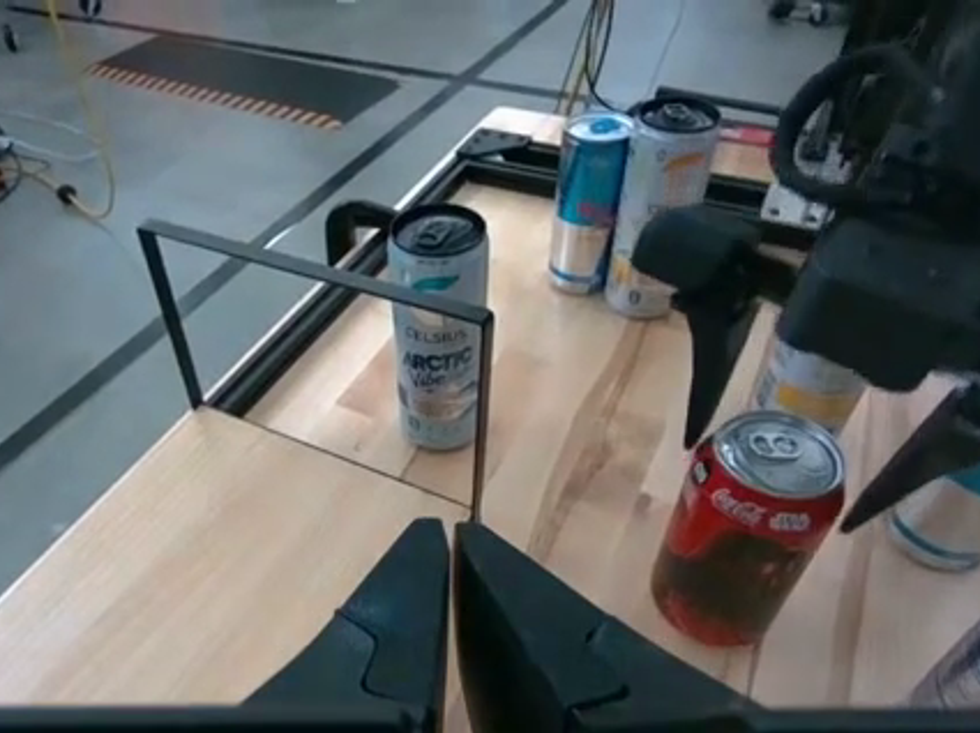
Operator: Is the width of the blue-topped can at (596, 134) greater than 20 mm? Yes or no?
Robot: yes
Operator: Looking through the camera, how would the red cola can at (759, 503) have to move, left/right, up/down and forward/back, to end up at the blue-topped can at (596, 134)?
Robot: 6 mm to the left, 241 mm up and 218 mm forward
